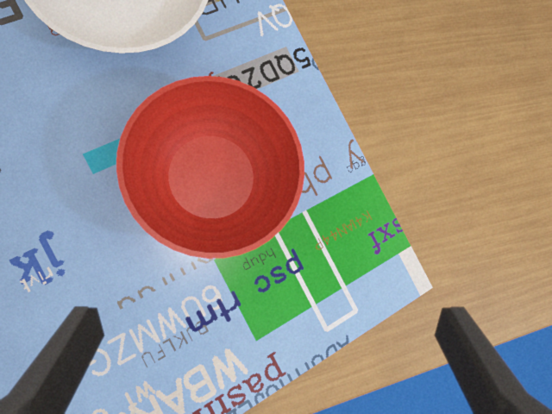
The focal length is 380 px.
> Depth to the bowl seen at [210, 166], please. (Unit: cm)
24.0 cm.
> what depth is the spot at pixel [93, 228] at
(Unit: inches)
8.9 in.
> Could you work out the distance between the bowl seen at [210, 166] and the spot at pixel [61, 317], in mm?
122 mm.
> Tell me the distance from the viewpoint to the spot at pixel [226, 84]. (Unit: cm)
21.6 cm.
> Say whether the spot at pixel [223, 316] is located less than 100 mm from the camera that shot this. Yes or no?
No.
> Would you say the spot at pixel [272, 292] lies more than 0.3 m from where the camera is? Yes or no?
No.
